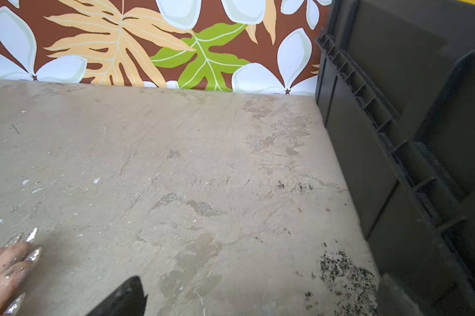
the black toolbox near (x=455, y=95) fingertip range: 14.1 centimetres
